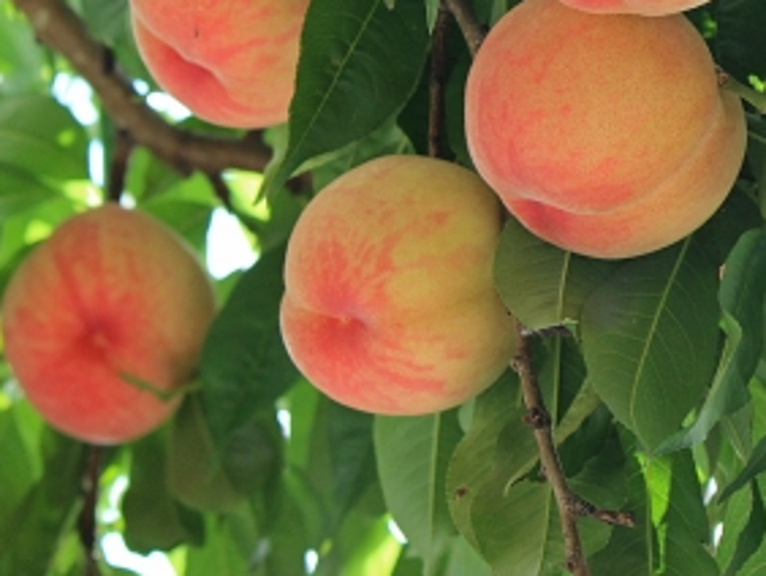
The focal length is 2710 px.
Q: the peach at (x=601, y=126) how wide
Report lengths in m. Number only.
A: 0.075
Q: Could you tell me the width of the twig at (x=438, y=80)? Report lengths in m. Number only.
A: 0.004
